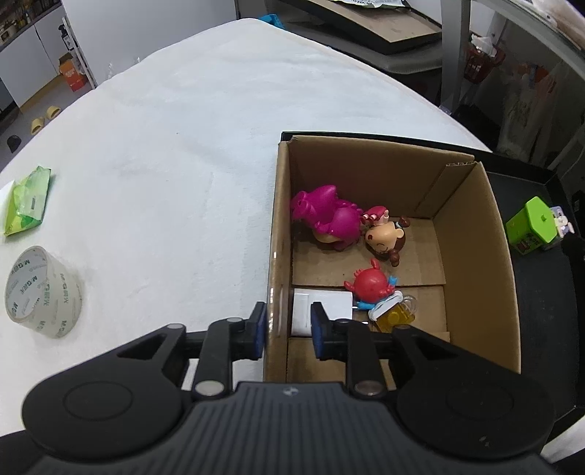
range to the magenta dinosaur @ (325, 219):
8 in
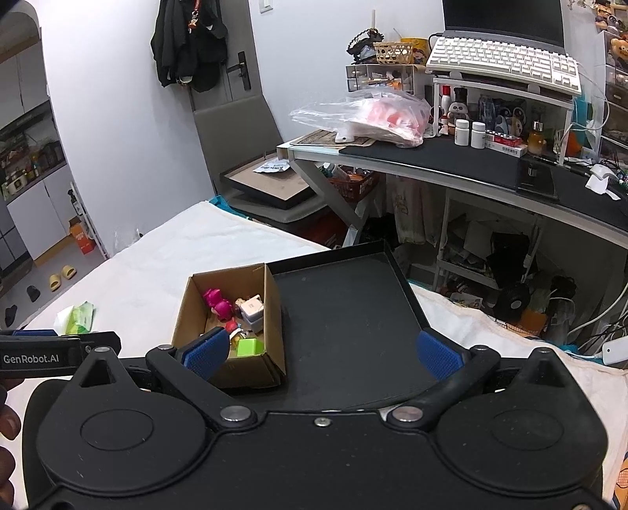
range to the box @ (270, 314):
17 in
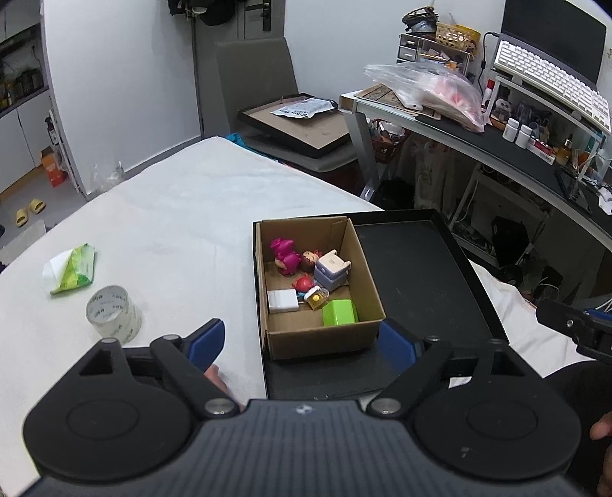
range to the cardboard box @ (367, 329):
13 in
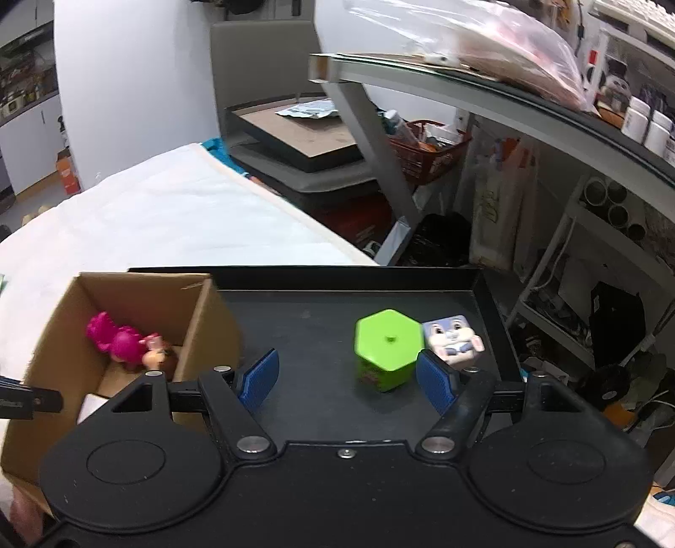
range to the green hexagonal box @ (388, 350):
9 in
